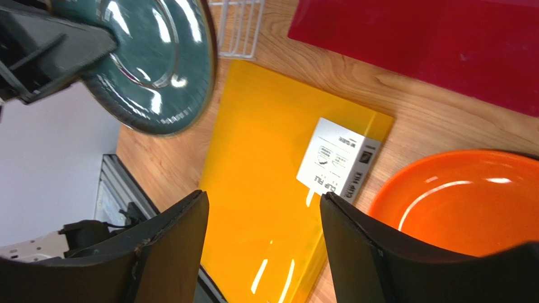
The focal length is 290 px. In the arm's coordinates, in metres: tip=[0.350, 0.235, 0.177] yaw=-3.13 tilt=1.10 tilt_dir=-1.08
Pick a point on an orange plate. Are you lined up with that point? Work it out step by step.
Orange plate: pixel (467, 203)
Going straight down, the gripper lands at: (383, 183)
Gap right in the image ~ 0.066 m
Gap up in the image ~ -0.013 m
Image right, in the arm's axes = (cos(yaw), sin(yaw)) = (cos(-3.13), sin(-3.13)) = (-1.000, -0.012)
Image up, in the arm's axes = (-sin(yaw), cos(yaw)) = (0.012, -1.000)
Move = gap right * image right + gap up * image up = 0.066 * (-1.000, -0.012) + (-0.013) * (0.012, -1.000) = (-0.066, 0.012) m
New position = tip + move = (0.350, 0.235) + (-0.066, 0.012) = (0.284, 0.247) m
Length of the move = sqrt((-0.066)**2 + 0.012**2) = 0.067 m
Lined up (within 0.02 m)? 0.067 >= 0.02, so no
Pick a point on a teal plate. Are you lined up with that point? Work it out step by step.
Teal plate: pixel (147, 67)
Going straight down, the gripper lands at: (383, 183)
Gap right in the image ~ -0.097 m
Gap up in the image ~ 0.086 m
Image right, in the arm's axes = (cos(yaw), sin(yaw)) = (cos(-3.13), sin(-3.13)) = (-1.000, -0.012)
Image up, in the arm's axes = (-sin(yaw), cos(yaw)) = (0.012, -1.000)
Move = gap right * image right + gap up * image up = -0.097 * (-1.000, -0.012) + 0.086 * (0.012, -1.000) = (0.098, -0.085) m
New position = tip + move = (0.350, 0.235) + (0.098, -0.085) = (0.448, 0.150) m
Length of the move = sqrt(0.098**2 + (-0.085)**2) = 0.130 m
Lined up (within 0.02 m)? 0.130 >= 0.02, so no
